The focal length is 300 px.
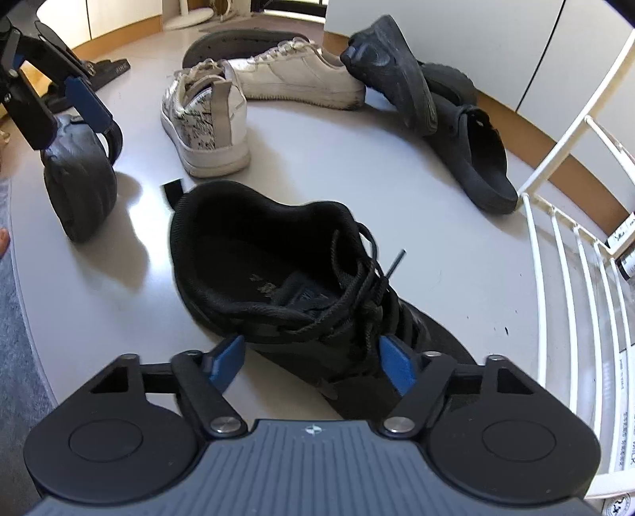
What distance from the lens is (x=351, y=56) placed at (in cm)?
39.7

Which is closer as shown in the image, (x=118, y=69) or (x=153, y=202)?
(x=153, y=202)

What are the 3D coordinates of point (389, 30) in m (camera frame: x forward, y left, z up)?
(0.377, -0.132, 0.419)

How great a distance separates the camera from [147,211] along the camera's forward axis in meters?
0.30

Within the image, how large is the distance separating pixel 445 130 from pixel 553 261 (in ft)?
0.89

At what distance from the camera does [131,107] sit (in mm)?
437

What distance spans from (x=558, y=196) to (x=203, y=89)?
27.65 inches

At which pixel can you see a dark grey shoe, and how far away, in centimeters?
[79, 187], 20.1 centimeters

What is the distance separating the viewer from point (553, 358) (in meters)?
0.26

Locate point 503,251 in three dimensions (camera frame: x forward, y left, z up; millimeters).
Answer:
(341, -257, 26)

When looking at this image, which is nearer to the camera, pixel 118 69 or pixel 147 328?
pixel 147 328

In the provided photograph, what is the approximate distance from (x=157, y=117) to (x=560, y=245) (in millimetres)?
677

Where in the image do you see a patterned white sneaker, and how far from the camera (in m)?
(203,115), 0.271 m

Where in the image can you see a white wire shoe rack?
(564, 258)

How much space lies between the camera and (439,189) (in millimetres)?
387

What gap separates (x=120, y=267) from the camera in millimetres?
258

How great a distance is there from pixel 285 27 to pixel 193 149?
1004 millimetres

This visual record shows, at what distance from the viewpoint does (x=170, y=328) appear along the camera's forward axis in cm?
23.4

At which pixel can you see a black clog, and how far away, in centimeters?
[484,163], 39.0 centimeters

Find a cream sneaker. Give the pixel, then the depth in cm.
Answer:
(302, 76), 42.3 cm

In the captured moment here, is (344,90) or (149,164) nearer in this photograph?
(149,164)

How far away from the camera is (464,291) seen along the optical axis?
29.6cm

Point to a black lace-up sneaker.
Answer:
[278,278]
